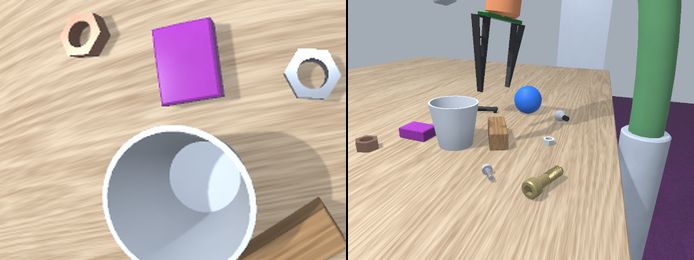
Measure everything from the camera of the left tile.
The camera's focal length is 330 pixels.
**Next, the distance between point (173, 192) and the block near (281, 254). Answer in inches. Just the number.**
3.6

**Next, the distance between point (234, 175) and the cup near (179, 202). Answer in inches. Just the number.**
1.8

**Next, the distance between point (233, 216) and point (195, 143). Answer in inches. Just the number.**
2.4

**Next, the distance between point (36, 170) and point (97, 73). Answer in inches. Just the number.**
4.1

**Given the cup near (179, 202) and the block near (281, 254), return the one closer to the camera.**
block

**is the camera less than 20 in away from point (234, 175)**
Yep.

